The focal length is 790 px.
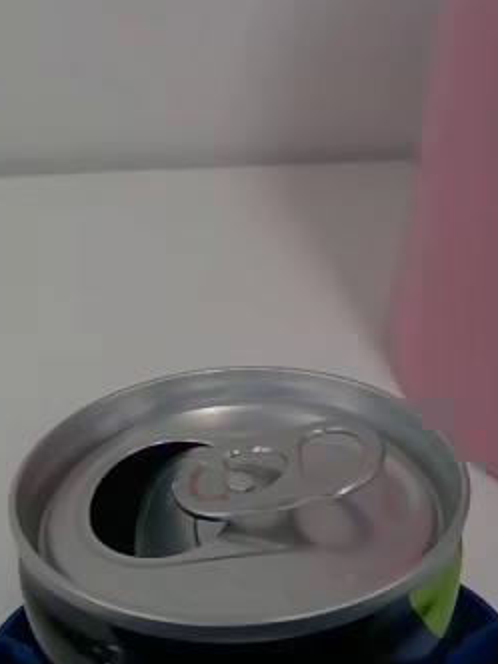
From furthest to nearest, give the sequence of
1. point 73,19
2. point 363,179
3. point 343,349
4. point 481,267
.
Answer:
point 363,179 → point 73,19 → point 343,349 → point 481,267

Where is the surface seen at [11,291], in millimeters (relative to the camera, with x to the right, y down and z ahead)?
(-91, -16, 303)

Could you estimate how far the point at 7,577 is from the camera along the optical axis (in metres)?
0.21

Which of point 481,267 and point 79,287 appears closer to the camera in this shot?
point 481,267

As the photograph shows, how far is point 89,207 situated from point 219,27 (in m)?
0.10

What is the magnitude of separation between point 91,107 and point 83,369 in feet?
0.46

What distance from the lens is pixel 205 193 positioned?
1.196 ft

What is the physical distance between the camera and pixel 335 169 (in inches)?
15.17

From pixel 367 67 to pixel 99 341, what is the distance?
18.1 cm

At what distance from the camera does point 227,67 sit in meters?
0.35

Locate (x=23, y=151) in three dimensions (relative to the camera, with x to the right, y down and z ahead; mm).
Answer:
(-103, -83, 361)

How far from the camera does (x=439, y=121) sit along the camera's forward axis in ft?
0.68

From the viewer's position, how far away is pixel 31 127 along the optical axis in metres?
0.35

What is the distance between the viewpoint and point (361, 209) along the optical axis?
0.36m

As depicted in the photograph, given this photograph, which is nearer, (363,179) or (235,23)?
(235,23)

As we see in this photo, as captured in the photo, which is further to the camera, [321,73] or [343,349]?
[321,73]

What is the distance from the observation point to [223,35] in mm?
340

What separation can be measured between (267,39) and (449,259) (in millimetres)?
175

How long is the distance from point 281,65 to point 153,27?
0.06 metres

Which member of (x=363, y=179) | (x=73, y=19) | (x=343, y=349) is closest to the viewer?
(x=343, y=349)

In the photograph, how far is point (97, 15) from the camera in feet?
1.07

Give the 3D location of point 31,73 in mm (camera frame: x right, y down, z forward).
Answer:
(-93, -111, 338)

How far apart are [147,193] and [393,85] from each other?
0.411 feet
